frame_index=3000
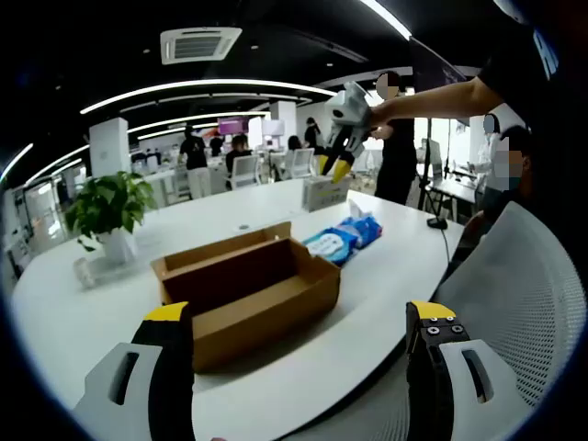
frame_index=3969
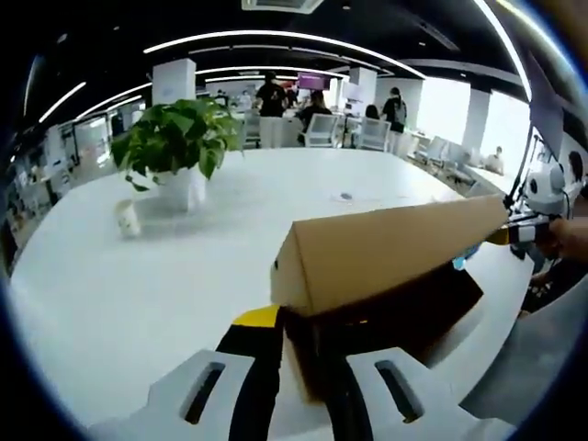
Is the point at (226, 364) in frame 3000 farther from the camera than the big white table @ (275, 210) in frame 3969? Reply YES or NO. NO
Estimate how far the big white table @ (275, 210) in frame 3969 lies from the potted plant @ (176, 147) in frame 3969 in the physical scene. About 29.6 cm
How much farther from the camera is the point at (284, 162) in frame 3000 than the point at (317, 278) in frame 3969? 328.2 cm
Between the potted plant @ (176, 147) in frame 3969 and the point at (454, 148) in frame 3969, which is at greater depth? The point at (454, 148) in frame 3969
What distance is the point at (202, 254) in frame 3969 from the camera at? About 35.2 cm
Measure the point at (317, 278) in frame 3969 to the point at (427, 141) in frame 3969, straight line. About 491.2 cm
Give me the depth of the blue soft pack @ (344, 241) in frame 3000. About 51.0 cm
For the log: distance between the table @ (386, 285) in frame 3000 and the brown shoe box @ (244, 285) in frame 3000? About 31.1 cm
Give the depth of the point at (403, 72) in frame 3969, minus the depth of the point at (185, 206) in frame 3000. 326.5 cm
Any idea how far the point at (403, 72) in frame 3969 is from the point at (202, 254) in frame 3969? About 702.7 cm
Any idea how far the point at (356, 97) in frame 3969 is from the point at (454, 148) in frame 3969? About 233.5 cm
